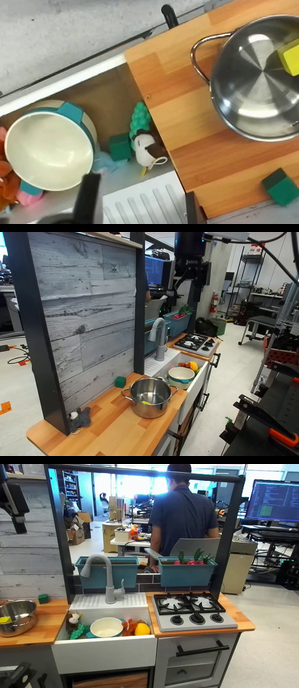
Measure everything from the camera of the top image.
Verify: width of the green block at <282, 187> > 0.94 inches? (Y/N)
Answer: Y
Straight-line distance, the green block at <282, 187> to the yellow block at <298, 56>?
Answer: 6.5 inches
